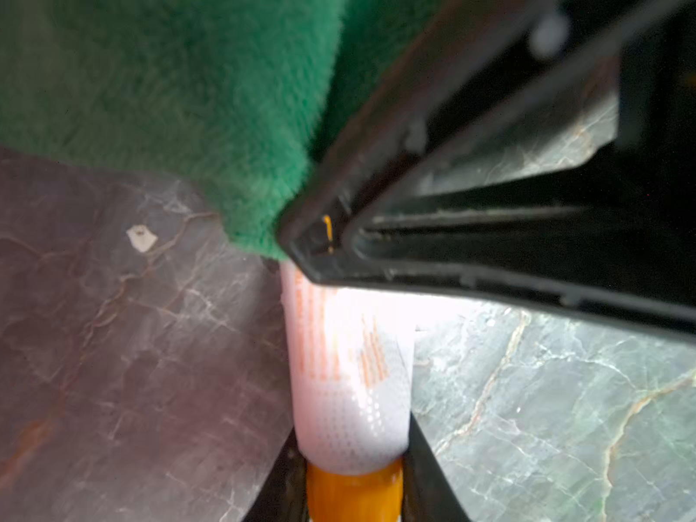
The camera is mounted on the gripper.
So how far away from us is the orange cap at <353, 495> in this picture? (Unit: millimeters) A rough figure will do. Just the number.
68
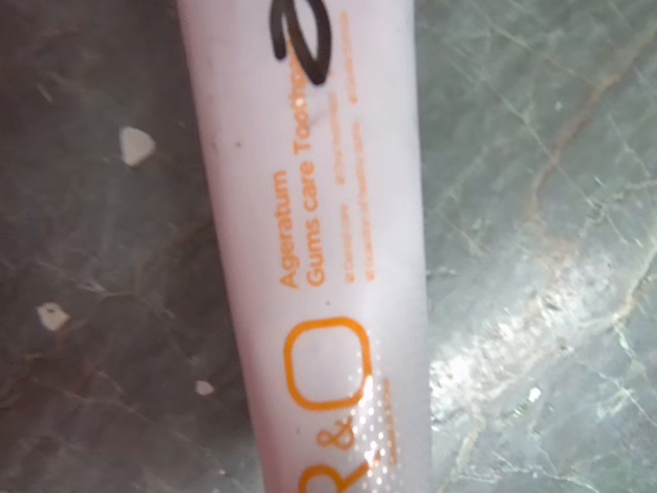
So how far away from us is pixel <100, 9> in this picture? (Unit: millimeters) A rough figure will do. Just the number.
121
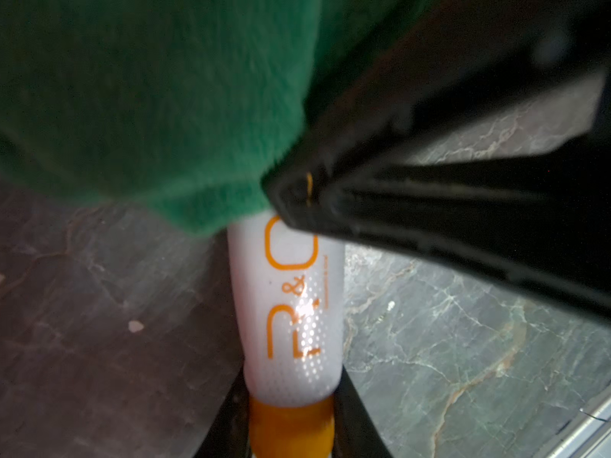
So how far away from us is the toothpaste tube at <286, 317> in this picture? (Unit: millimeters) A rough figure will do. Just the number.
66
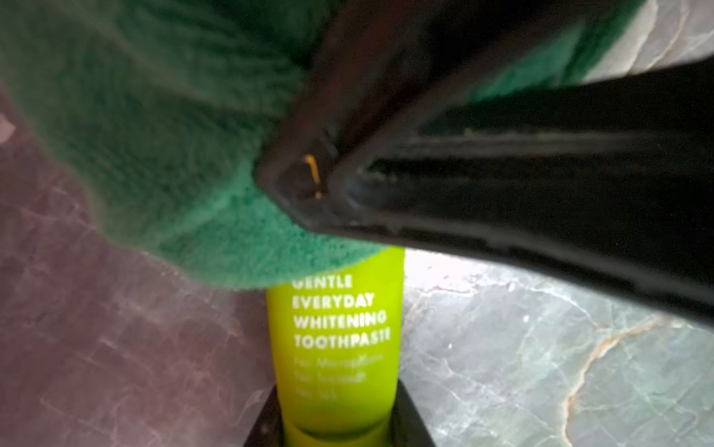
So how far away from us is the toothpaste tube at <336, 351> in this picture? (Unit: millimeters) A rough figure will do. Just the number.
71
